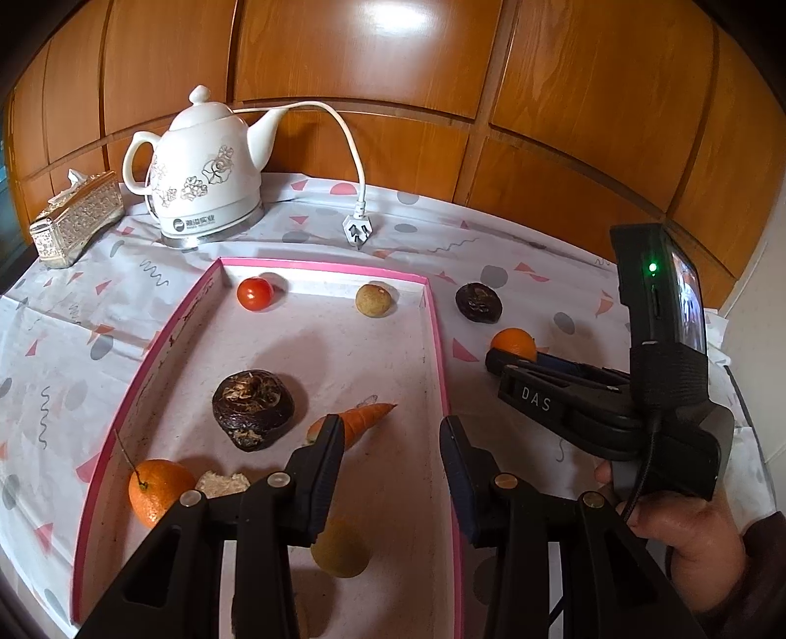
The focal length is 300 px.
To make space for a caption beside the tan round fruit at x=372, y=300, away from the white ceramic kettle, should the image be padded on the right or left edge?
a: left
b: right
b
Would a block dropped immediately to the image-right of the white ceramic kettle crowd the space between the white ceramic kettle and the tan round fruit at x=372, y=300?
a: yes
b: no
a
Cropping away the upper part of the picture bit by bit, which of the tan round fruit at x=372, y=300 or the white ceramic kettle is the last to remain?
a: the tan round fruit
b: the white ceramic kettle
a
